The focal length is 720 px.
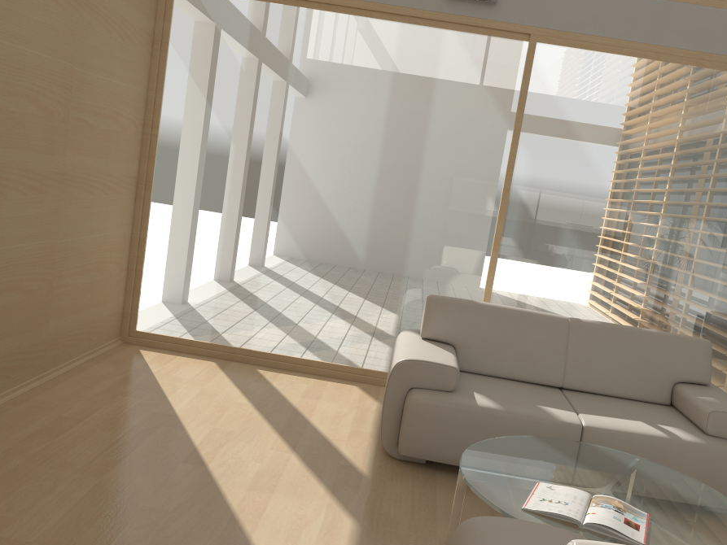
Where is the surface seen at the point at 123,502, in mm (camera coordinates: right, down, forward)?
(-997, 956, 3014)

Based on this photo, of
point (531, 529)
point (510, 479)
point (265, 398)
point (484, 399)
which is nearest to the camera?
point (531, 529)

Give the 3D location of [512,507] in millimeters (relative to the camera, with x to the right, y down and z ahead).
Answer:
(548, 867, 2627)

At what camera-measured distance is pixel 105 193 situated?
4.82m

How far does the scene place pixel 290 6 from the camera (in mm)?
5131

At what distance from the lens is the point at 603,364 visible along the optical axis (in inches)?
169

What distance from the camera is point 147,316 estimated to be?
546cm

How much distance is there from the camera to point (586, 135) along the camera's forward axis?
5039 millimetres

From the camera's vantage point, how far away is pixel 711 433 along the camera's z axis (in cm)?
378

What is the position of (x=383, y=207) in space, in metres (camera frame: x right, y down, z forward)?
(0.14, -0.47, 5.23)

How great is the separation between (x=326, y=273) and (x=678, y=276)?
2527mm

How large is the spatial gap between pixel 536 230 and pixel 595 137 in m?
0.76

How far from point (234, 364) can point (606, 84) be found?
332 cm

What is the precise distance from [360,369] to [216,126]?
6.77ft

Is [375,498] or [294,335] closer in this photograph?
[375,498]

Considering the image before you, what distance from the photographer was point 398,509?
3321 mm

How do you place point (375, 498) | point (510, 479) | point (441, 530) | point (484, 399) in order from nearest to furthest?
point (510, 479), point (441, 530), point (375, 498), point (484, 399)

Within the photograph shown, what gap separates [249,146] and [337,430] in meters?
2.21

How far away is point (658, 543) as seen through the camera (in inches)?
98.6

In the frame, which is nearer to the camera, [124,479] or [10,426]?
[124,479]

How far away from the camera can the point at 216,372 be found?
5053 millimetres

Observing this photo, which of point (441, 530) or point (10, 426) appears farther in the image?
point (10, 426)

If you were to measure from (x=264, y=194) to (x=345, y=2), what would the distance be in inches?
57.7
